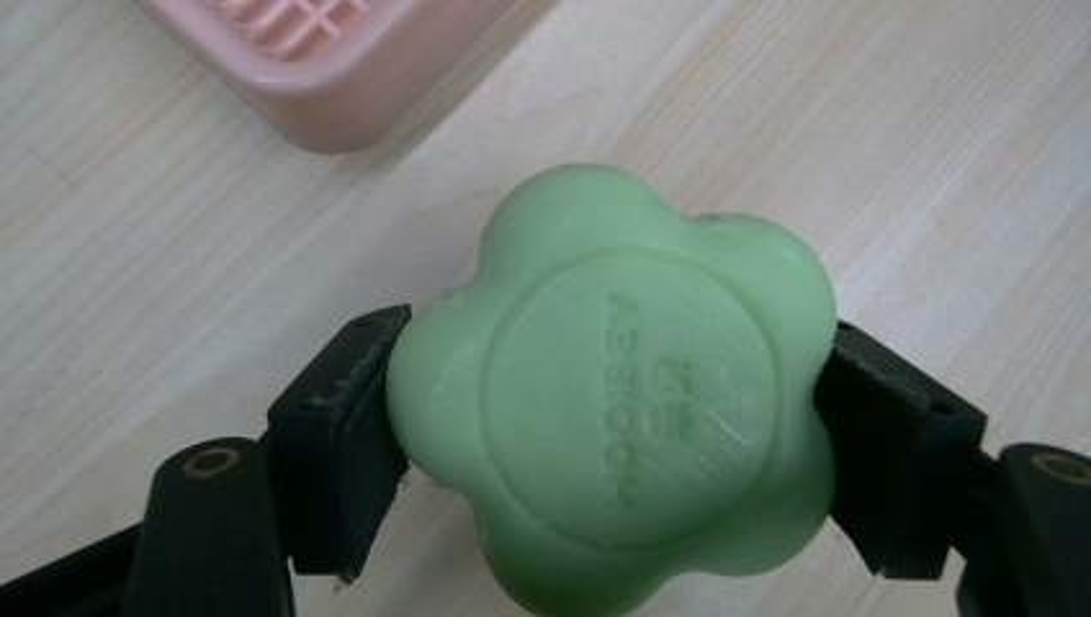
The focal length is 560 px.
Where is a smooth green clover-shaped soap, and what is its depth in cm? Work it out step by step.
Pixel: (600, 381)
Endpoints: (389, 389), (811, 389)
Span in pixels = 811 − 389 = 422 px
True span ≈ 5.8 cm
Depth = focal length × true span ÷ span in pixels = 560 × 5.8 ÷ 422 = 7.7 cm
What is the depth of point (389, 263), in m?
0.153
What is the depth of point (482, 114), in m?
0.159
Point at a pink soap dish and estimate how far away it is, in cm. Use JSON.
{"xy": [330, 62], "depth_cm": 12.4}
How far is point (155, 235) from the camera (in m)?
0.150
